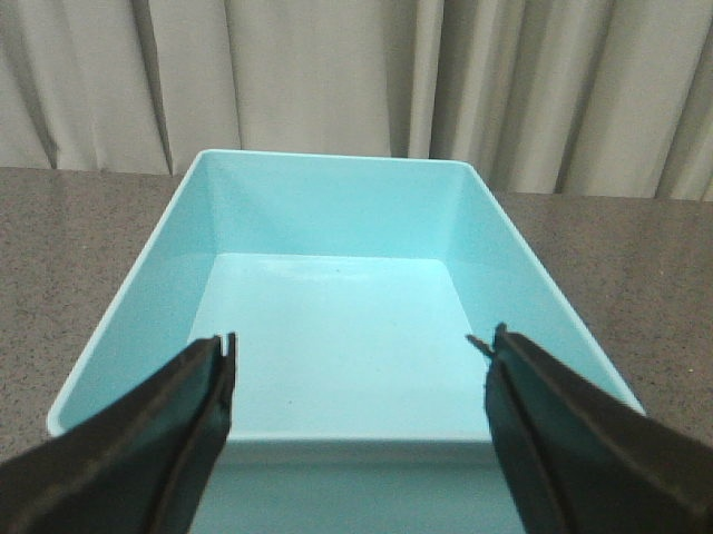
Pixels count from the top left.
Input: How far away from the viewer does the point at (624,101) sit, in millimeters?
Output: 672 mm
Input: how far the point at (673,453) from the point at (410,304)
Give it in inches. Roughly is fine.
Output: 16 in
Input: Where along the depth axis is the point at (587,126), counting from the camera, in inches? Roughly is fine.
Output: 28 in
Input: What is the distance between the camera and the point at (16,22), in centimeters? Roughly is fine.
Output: 60 cm
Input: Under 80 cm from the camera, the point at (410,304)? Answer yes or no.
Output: yes
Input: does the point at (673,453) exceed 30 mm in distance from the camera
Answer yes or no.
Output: yes
